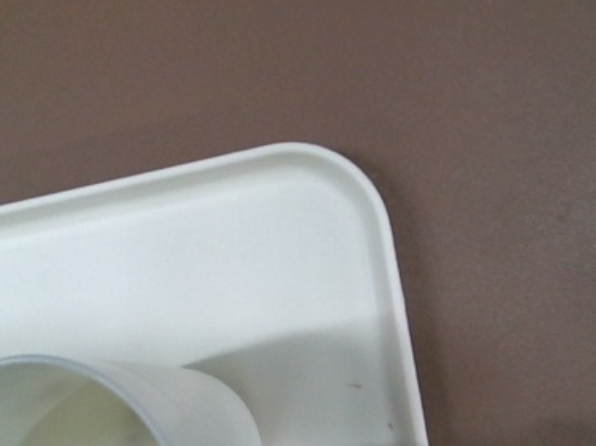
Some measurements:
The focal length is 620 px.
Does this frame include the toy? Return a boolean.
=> False
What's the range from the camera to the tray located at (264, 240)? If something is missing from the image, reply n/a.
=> 20.7 centimetres
